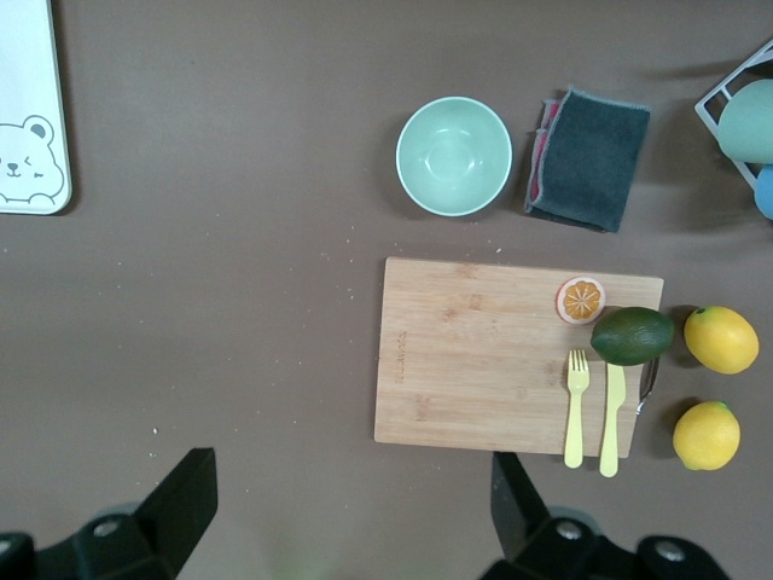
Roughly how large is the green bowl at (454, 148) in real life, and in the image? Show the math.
Real span ≈ 11.9 cm
Opposite edges: (454, 97), (454, 215)
Apparent span = 215 − 97 = 118 px
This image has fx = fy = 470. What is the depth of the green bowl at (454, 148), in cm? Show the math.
Depth = focal length × real span ÷ apparent span = 470 × 11.9 ÷ 118 = 47.4 cm
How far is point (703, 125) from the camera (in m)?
0.521
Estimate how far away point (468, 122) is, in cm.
49.4
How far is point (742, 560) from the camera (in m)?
0.641
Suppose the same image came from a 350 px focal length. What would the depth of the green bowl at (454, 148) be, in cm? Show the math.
Depth = focal length × real span ÷ apparent span = 350 × 11.9 ÷ 118 = 35.3 cm
